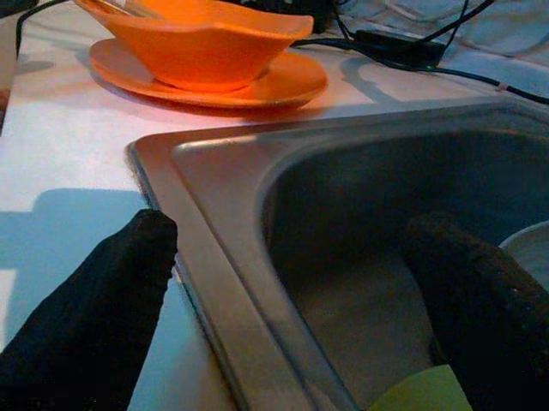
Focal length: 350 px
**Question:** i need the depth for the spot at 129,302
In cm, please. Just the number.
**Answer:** 7.1

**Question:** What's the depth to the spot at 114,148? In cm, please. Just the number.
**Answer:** 21.4

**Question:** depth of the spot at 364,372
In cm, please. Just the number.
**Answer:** 29.6

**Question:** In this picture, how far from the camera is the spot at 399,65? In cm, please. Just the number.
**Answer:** 48.2

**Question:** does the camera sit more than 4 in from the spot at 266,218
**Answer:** yep

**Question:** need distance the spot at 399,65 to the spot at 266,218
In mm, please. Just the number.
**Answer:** 395

